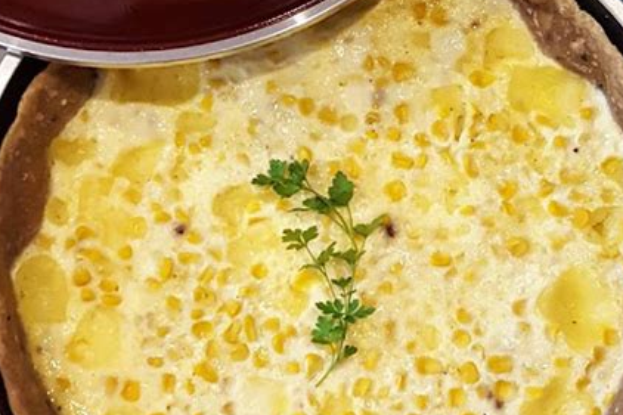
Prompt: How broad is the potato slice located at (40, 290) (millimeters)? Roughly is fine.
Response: ~19 mm

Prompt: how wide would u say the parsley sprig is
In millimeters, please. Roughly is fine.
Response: ~36 mm

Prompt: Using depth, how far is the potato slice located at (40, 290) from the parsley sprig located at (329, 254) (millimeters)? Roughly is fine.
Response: ~108 mm

